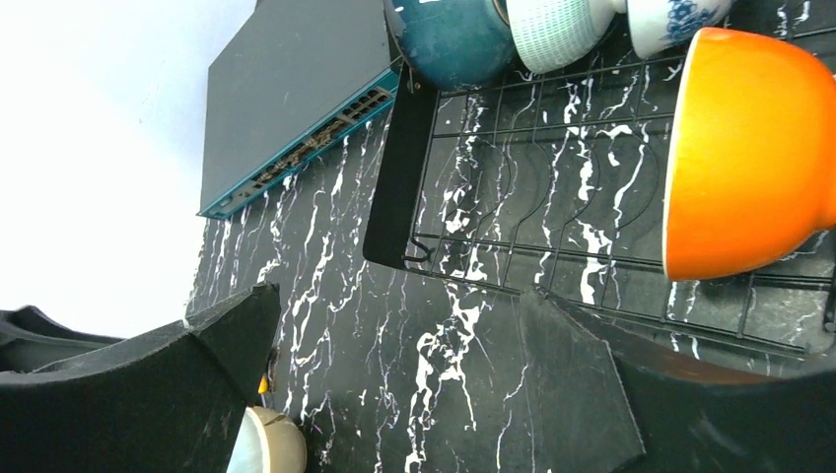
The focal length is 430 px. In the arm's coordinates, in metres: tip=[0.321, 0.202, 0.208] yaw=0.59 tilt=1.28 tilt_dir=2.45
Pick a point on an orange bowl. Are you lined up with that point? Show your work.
Orange bowl: at (750, 192)
Where the gripper would land if lowered vertically: (603, 325)
Offset right in the picture ≈ 0.098 m
Offset up in the picture ≈ 0.037 m
Picture right, in the arm's axes = (cos(yaw), sin(yaw)) = (cos(0.59), sin(0.59)) = (0.831, 0.556)
Picture up, in the arm's axes = (-sin(yaw), cos(yaw)) = (-0.556, 0.831)
Move = offset right × picture right + offset up × picture up = 0.098 × (0.831, 0.556) + 0.037 × (-0.556, 0.831) = (0.061, 0.085) m
New position = tip + move = (0.321, 0.202) + (0.061, 0.085) = (0.382, 0.287) m
Distance to move = √(0.061² + 0.085²) = 0.105 m
Lined up (within 0.02 m)? 0.105 ≥ 0.02, so no
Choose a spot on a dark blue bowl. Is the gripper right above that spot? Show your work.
Dark blue bowl: at (453, 39)
Where the gripper would land if lowered vertically: (603, 325)
Offset right in the picture ≈ -0.036 m
Offset up in the picture ≈ 0.185 m
Picture right, in the arm's axes = (cos(yaw), sin(yaw)) = (cos(0.59), sin(0.59)) = (0.831, 0.556)
Picture up, in the arm's axes = (-sin(yaw), cos(yaw)) = (-0.556, 0.831)
Move = offset right × picture right + offset up × picture up = -0.036 × (0.831, 0.556) + 0.185 × (-0.556, 0.831) = (-0.133, 0.134) m
New position = tip + move = (0.321, 0.202) + (-0.133, 0.134) = (0.188, 0.336) m
Distance to move = √((-0.133)² + 0.134²) = 0.189 m
Lined up (within 0.02 m)? 0.189 ≥ 0.02, so no
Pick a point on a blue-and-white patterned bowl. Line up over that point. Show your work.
Blue-and-white patterned bowl: at (665, 20)
Where the gripper would land if lowered vertically: (603, 325)
Offset right in the picture ≈ 0.081 m
Offset up in the picture ≈ 0.142 m
Picture right, in the arm's axes = (cos(yaw), sin(yaw)) = (cos(0.59), sin(0.59)) = (0.831, 0.556)
Picture up, in the arm's axes = (-sin(yaw), cos(yaw)) = (-0.556, 0.831)
Move = offset right × picture right + offset up × picture up = 0.081 × (0.831, 0.556) + 0.142 × (-0.556, 0.831) = (-0.012, 0.163) m
New position = tip + move = (0.321, 0.202) + (-0.012, 0.163) = (0.309, 0.365) m
Distance to move = √((-0.012)² + 0.163²) = 0.163 m
Lined up before moving (within 0.02 m)? 0.163 ≥ 0.02, so no
